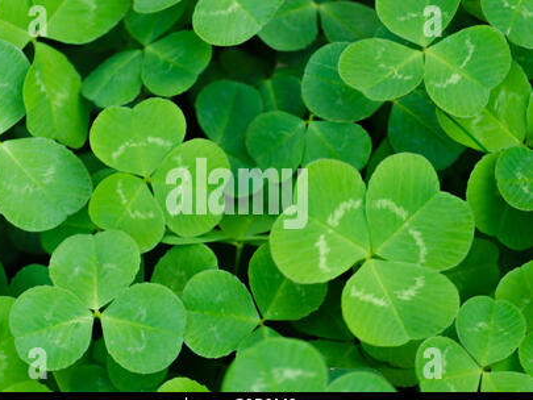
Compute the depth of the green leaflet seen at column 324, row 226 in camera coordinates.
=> 17.6 cm
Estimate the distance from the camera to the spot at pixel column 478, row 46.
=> 18.7 cm
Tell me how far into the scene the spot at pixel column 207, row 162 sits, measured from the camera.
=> 18.8 cm
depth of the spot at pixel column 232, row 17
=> 19.2 cm
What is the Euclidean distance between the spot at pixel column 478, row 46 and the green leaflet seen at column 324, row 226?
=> 4.4 cm
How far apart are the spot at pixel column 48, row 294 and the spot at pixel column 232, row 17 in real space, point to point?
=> 6.0 cm
